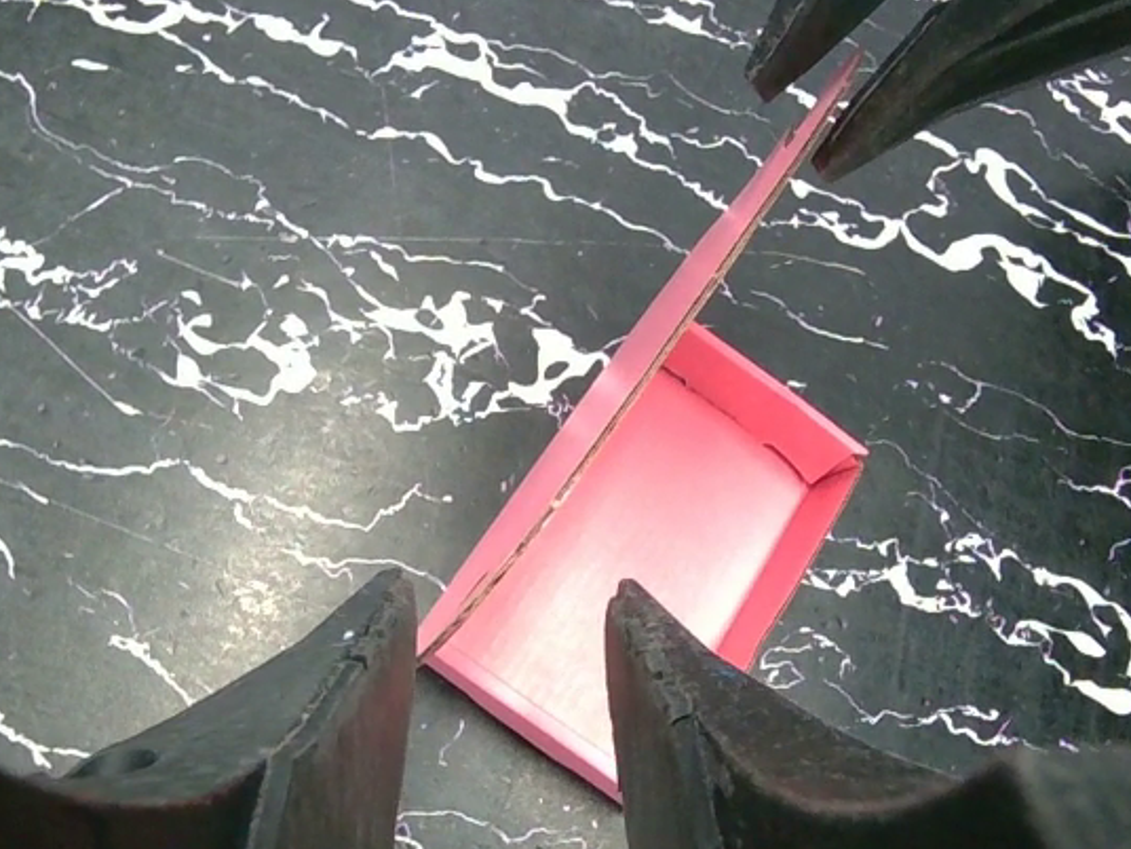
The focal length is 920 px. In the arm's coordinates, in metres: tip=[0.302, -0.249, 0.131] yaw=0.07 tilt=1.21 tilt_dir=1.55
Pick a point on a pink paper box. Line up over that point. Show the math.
Pink paper box: at (703, 505)
Where the gripper would land: (414, 678)
Gap right in the picture: about 0.086 m
Gap up in the picture: about 0.054 m
Picture right, in the arm's axes = (cos(yaw), sin(yaw)) = (cos(0.07), sin(0.07)) = (0.998, 0.070)
Picture up, in the arm's axes = (-sin(yaw), cos(yaw)) = (-0.070, 0.998)
Move = gap right * picture right + gap up * picture up = 0.086 * (0.998, 0.070) + 0.054 * (-0.070, 0.998) = (0.082, 0.060) m
Target = tip + move = (0.302, -0.249) + (0.082, 0.060) = (0.384, -0.189) m
Length of the move = sqrt(0.082^2 + 0.060^2) = 0.102 m
Lined up before the move (within 0.02 m)? 0.102 >= 0.02, so no
